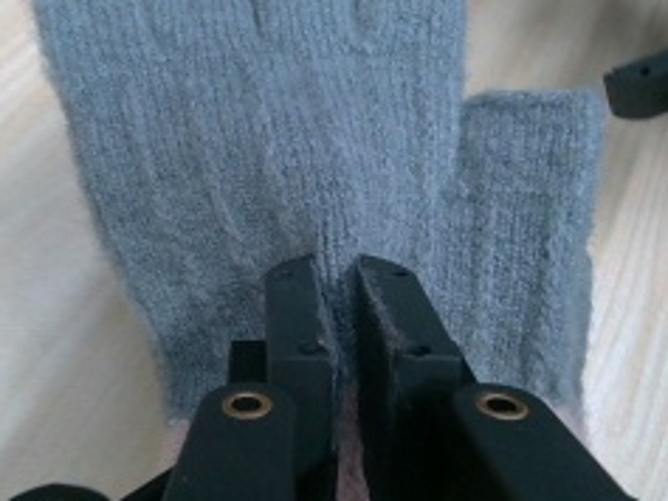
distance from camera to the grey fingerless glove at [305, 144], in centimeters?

11.7 cm

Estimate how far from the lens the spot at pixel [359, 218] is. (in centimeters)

11.6 cm

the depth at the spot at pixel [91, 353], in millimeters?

166 mm

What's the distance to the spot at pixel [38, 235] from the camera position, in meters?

0.177 m

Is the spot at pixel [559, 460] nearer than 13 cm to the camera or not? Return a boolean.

true

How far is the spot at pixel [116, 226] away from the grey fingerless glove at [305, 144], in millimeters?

41 mm

